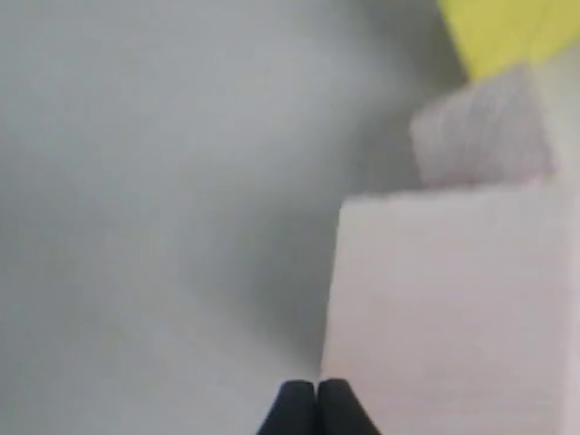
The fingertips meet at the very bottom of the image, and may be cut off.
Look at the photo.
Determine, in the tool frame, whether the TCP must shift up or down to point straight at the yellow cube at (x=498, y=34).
up
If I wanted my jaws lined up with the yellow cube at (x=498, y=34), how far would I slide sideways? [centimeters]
right 8.2
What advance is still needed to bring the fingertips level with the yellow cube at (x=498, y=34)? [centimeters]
17.1
